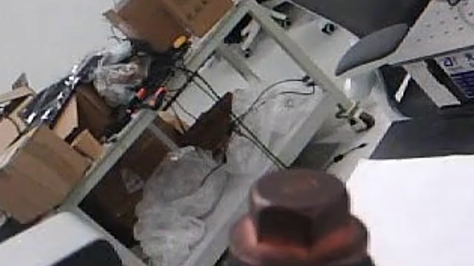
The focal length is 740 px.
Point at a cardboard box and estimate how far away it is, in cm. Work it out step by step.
Location: (39, 169)
Edges: (3, 209), (65, 142)
Span in the image = sqrt((65 - 3)^2 + (209 - 142)^2) = 91 px
True span: about 31.1 cm
Distance from the camera = focal length * true span / span in the image = 740 * 31.1 / 91 = 252.9 cm
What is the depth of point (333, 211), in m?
0.101
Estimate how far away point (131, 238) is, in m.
3.103
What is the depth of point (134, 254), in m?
2.785
